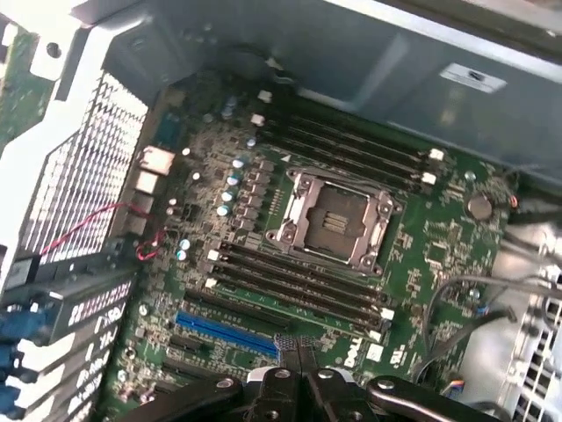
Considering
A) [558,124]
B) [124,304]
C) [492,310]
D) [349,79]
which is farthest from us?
[492,310]

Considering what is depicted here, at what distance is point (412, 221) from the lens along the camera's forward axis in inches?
11.69

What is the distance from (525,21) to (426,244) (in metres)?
0.185

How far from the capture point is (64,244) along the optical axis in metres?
0.203

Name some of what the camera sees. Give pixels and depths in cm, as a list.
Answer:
- blue slot strip (227,334): 28.5 cm
- socket (334,221): 29.4 cm

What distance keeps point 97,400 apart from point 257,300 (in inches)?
6.33

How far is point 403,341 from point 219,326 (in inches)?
6.19

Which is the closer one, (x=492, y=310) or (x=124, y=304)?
(x=124, y=304)

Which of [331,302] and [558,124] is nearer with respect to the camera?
[558,124]

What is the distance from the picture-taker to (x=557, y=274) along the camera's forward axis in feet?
1.011

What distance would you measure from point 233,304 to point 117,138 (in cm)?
15.6

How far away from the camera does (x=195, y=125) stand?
0.294 meters

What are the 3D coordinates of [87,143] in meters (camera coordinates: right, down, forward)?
(-0.108, -0.040, 0.193)

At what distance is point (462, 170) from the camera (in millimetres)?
299

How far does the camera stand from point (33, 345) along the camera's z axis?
0.599ft

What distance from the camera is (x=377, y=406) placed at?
0.093 metres

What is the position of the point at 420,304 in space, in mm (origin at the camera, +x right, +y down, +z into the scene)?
(121, 77, 297)

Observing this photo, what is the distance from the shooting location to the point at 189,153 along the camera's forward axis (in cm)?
29.3
